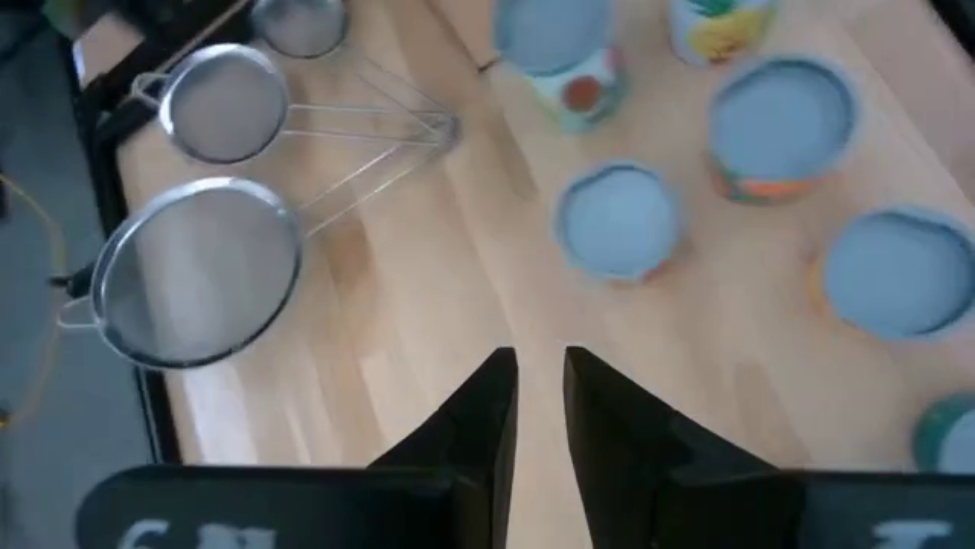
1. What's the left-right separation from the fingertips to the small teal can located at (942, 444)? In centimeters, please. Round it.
right: 20
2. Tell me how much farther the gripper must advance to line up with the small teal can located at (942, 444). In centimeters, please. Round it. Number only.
9
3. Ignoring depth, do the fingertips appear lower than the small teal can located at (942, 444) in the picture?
no
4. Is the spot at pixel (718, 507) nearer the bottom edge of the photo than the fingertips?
yes
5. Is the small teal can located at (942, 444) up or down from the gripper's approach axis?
down
